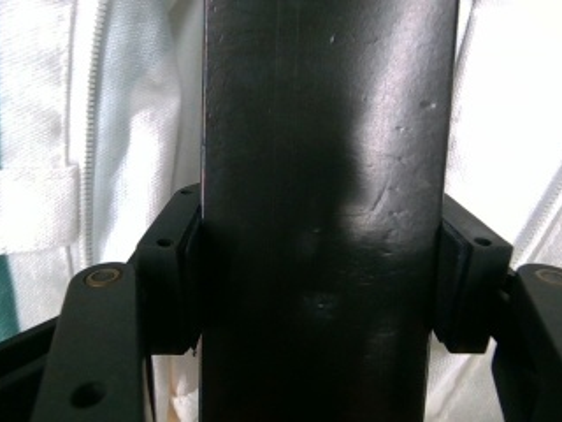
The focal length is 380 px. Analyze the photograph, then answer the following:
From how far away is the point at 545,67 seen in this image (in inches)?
4.99

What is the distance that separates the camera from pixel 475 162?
132 mm

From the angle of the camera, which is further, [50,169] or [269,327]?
[50,169]

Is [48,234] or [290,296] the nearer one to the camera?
[290,296]

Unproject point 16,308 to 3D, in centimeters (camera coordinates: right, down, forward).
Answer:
(-7.7, 2.9, 11.1)

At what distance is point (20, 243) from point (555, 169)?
6.73 inches

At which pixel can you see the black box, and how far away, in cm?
[324, 211], 7.8 cm

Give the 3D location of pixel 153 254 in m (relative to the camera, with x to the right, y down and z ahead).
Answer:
(-0.024, 0.008, 0.071)

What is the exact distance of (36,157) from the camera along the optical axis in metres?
0.107

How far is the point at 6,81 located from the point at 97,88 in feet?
0.078

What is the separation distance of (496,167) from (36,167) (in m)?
0.146

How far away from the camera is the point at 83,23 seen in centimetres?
10.0

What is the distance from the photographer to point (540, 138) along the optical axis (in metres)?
0.130

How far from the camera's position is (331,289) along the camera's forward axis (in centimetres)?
8.0

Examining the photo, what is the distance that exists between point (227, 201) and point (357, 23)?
4.3cm

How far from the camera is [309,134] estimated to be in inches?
2.98

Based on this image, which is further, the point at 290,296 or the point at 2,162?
the point at 2,162

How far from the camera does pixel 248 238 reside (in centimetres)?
8.0
